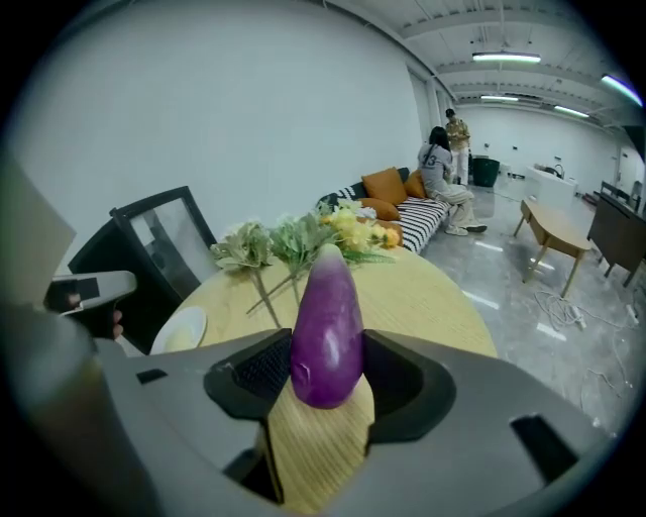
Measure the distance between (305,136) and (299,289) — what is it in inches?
43.18

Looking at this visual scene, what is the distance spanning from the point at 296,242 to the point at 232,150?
806 millimetres

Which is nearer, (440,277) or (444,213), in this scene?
(440,277)

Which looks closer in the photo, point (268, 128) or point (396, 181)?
point (268, 128)

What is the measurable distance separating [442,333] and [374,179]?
1.363 meters

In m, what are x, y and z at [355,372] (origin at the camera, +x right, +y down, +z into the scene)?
(0.019, 0.079, 0.088)

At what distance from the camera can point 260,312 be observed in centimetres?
23.3

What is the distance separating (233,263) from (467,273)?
4.723 ft

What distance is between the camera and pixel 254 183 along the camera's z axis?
0.810m

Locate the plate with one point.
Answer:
(181, 329)

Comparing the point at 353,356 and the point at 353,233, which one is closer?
the point at 353,356

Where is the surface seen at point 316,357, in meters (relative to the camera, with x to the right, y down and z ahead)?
(-0.007, 0.064, 0.086)

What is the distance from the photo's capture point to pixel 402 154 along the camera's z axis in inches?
65.79

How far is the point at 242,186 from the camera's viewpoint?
2.531 feet

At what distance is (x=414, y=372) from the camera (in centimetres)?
5.4

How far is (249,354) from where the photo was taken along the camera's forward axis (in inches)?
2.51

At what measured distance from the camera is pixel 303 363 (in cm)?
8.7

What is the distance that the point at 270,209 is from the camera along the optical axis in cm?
92.0
